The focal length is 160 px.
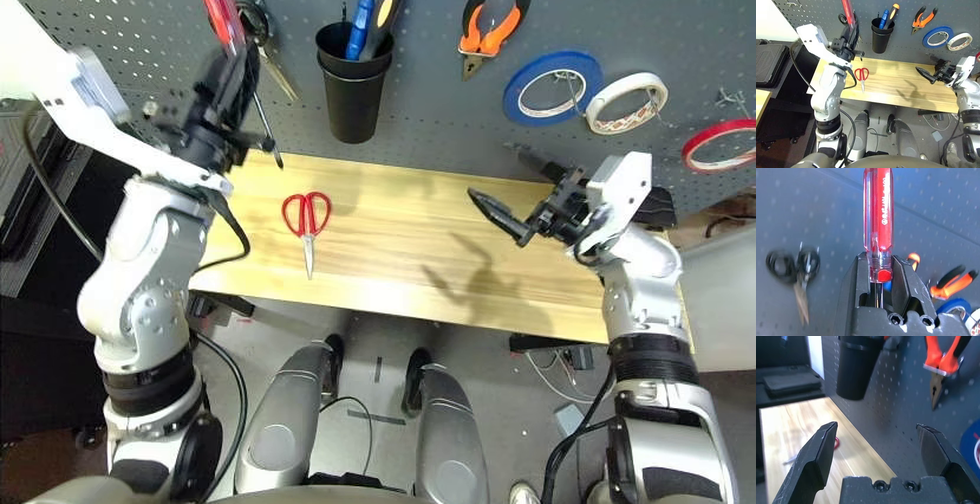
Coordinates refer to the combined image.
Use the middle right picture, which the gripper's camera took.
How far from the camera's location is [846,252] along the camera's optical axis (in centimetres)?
26.0

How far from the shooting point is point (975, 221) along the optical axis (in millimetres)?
303

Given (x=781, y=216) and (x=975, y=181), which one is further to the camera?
(x=975, y=181)

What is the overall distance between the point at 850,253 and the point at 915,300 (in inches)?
7.57

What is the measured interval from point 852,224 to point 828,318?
19.5 centimetres

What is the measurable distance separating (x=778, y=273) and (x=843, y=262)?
0.320ft

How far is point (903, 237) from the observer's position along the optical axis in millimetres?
275

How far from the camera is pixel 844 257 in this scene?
26.3cm

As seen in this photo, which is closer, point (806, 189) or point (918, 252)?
point (806, 189)

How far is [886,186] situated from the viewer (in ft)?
0.361

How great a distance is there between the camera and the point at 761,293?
0.255 meters

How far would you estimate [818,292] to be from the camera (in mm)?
280

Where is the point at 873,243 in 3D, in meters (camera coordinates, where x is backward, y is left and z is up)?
(-0.110, -0.004, 0.006)

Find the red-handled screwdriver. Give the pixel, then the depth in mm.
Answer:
(877, 214), 109 mm

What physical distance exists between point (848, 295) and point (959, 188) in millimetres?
283

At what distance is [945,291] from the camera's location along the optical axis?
31.7cm

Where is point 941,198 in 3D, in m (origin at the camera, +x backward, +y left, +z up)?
(-0.265, -0.124, 0.091)

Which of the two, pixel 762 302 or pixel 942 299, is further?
pixel 942 299
